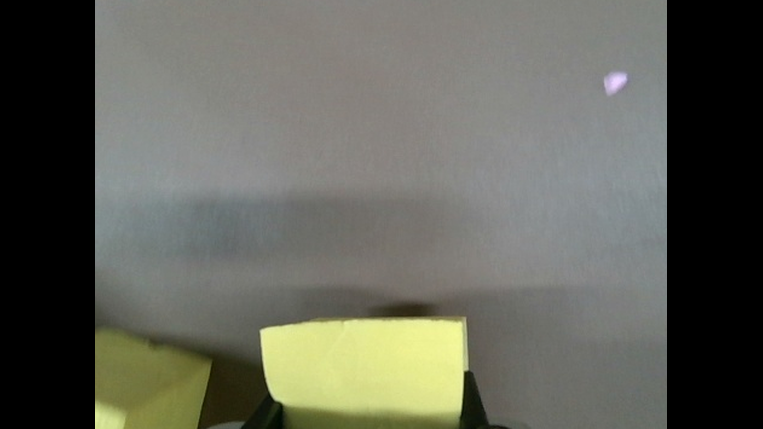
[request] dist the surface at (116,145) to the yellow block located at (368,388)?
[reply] They're about 18.4 centimetres apart.
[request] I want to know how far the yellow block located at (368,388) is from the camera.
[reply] The camera is 13.1 centimetres from the yellow block located at (368,388).
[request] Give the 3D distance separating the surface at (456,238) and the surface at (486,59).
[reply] About 8.3 centimetres.
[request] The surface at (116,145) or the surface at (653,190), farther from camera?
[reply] The surface at (116,145) is the farther one.
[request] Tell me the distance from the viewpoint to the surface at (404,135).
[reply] Roughly 21.6 centimetres.
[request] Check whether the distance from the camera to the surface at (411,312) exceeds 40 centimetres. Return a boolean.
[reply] False
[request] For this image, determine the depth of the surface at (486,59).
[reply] Its depth is about 21.1 centimetres.
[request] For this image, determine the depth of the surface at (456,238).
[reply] Around 21.3 centimetres.
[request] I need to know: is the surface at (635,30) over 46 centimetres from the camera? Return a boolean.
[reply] False
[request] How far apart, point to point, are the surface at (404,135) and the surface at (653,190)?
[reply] The distance is about 11.4 centimetres.
